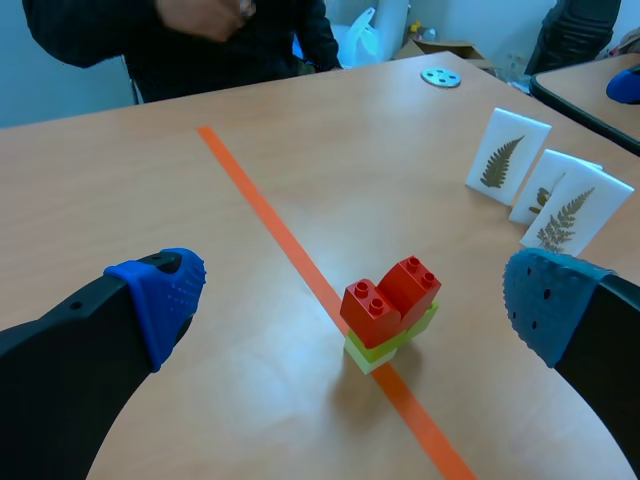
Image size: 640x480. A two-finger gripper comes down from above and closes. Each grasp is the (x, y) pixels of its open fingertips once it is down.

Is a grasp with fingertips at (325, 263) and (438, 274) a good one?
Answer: No

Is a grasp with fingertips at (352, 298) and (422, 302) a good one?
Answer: No

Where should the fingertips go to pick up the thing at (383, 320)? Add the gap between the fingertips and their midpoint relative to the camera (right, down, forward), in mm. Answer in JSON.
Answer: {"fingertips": [[375, 263], [424, 345]], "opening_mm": 76, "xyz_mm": [55, 40, 291]}

